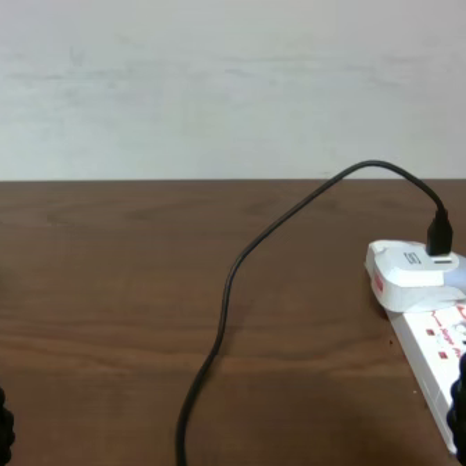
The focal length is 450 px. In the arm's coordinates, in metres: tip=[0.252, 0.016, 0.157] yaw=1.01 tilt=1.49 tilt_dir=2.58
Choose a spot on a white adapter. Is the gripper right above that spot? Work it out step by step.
White adapter: at (423, 285)
Going straight down, the gripper lands: below the picture
Gap right in the picture ≈ 0.140 m
Gap up in the picture ≈ 0.200 m
Picture right, in the arm's axes = (cos(yaw), sin(yaw)) = (cos(1.01), sin(1.01)) = (0.532, 0.847)
Picture up, in the arm's axes = (-sin(yaw), cos(yaw)) = (-0.847, 0.532)
Move = gap right * picture right + gap up * picture up = 0.140 * (0.532, 0.847) + 0.200 * (-0.847, 0.532) = (-0.095, 0.225) m
Target = tip + move = (0.252, 0.016) + (-0.095, 0.225) = (0.157, 0.241) m
Distance to move = sqrt((-0.095)^2 + 0.225^2) = 0.244 m
Lined up (within 0.02 m)? 0.244 >= 0.02, so no
